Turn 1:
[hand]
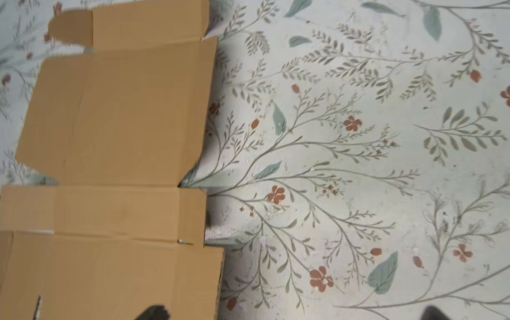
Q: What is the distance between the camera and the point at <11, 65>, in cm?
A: 43
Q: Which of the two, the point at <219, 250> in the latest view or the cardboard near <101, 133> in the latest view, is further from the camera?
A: cardboard near <101, 133> in the latest view
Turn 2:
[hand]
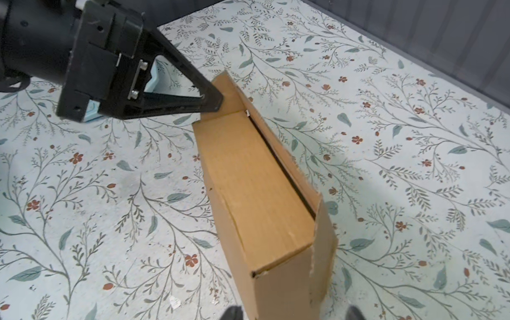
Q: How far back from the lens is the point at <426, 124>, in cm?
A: 43
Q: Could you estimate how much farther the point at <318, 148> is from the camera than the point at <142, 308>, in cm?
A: 10
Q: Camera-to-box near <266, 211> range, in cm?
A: 19
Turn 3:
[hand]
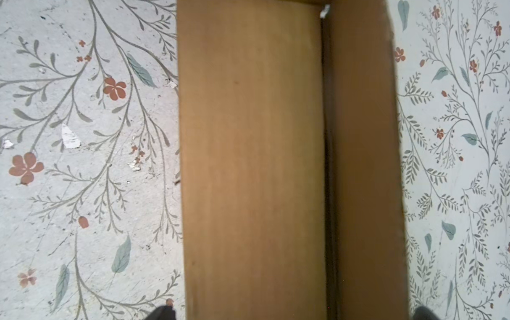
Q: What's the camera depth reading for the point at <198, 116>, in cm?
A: 10
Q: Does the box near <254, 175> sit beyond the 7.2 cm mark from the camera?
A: yes
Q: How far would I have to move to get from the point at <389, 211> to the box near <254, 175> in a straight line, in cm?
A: 5
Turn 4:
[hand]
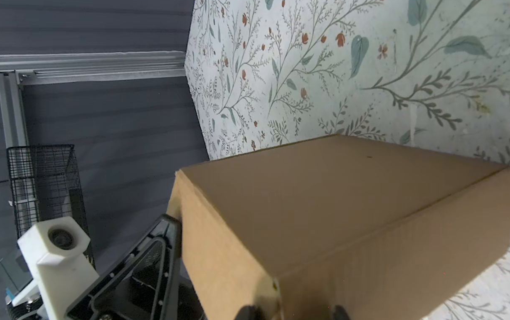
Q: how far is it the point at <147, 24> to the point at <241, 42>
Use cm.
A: 37
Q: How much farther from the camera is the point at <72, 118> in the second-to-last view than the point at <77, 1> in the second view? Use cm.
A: 3
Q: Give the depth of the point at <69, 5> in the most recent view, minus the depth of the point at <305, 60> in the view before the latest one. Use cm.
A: 52
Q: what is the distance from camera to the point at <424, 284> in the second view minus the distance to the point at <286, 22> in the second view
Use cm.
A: -35
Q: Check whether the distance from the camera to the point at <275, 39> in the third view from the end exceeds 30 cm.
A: yes
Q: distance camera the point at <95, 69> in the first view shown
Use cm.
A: 37
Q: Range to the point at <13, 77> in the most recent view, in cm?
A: 69
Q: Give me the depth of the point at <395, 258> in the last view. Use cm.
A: 10
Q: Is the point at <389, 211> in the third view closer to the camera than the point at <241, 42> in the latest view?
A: yes
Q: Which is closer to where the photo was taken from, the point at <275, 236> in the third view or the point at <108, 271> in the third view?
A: point at <275, 236> in the third view
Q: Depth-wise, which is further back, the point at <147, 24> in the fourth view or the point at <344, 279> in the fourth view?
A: point at <147, 24> in the fourth view
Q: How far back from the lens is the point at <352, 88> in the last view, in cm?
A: 24
